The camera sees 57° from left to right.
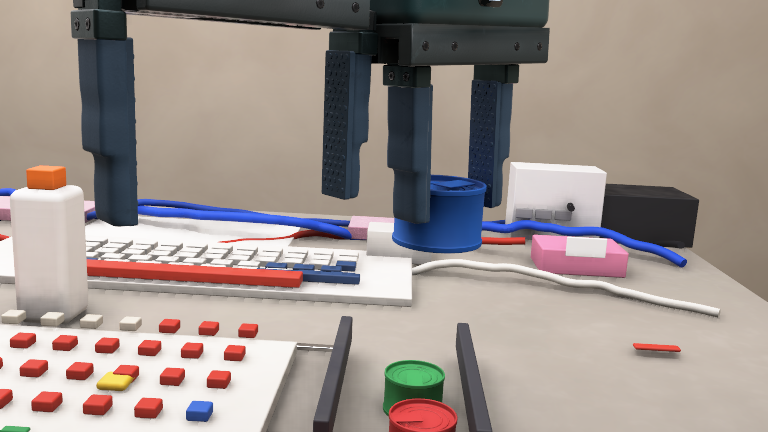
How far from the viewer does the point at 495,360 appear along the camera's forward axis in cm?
74.8

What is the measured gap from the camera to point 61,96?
6.827 feet

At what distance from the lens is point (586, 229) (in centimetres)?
123.1

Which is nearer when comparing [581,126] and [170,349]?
[170,349]

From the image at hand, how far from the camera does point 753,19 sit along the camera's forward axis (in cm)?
196.6

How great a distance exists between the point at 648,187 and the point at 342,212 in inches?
39.02

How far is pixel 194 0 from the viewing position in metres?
0.274

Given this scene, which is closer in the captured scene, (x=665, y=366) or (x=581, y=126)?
(x=665, y=366)

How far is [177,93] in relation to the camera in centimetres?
206.7

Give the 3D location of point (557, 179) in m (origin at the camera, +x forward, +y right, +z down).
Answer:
(1.257, 0.309, -0.065)

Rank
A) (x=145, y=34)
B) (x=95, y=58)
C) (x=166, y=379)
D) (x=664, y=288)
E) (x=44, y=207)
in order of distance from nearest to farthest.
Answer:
1. (x=95, y=58)
2. (x=166, y=379)
3. (x=44, y=207)
4. (x=664, y=288)
5. (x=145, y=34)

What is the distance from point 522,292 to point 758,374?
1.036 ft

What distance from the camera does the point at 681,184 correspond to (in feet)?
6.791

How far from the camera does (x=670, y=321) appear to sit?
89.2 centimetres

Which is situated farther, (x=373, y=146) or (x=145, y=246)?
(x=373, y=146)

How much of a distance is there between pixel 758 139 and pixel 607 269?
1255 millimetres

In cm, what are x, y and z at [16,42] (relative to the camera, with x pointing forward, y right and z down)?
(205.2, -106.7, -50.4)

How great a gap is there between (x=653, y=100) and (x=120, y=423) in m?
1.831

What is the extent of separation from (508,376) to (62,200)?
1.651 feet

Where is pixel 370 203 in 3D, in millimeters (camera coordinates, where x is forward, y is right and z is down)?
(2115, -40, -37)

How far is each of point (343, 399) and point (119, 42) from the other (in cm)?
44.7

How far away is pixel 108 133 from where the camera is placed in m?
0.273

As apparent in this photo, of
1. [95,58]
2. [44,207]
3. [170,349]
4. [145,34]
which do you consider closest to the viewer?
[95,58]
